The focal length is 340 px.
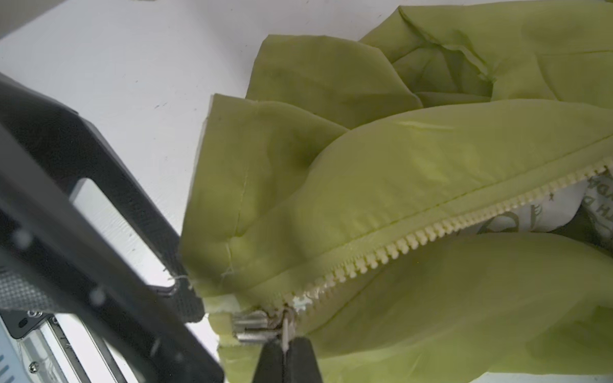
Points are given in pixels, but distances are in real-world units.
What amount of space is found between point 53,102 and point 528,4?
37.0 centimetres

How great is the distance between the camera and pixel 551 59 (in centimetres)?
31.7

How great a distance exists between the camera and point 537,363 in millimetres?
283

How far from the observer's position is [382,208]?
11.2cm

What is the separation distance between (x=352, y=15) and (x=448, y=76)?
12.0cm

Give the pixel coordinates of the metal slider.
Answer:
[251, 328]

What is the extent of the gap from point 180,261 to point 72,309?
52 mm

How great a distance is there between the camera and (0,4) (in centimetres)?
7.9

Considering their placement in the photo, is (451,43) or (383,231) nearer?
(383,231)

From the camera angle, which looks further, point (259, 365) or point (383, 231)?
point (383, 231)

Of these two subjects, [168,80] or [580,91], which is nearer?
[580,91]

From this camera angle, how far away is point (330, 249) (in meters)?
0.11

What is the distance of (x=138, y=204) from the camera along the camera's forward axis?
0.427 ft

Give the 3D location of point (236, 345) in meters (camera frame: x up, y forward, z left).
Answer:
(-0.048, 0.118, 0.024)

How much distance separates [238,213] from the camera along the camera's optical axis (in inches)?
4.98

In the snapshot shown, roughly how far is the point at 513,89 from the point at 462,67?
0.06 m

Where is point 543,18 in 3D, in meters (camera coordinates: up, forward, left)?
(0.141, 0.314, -0.201)

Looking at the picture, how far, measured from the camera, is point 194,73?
0.37 meters
